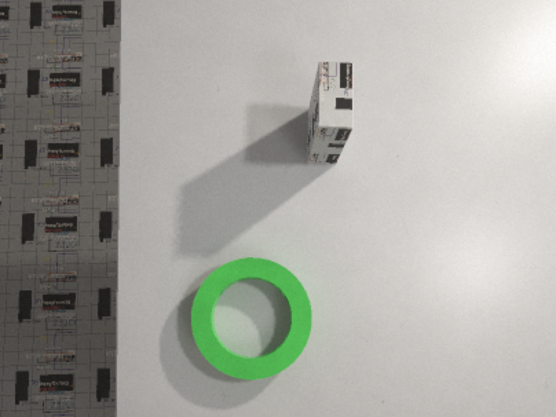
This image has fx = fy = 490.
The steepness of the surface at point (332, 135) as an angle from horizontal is 90°.
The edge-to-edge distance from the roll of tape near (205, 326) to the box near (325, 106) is 11.1 cm.
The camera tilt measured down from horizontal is 77°.
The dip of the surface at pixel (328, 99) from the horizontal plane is 0°.
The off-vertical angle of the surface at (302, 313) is 90°.
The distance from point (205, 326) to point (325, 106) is 22.5 cm.
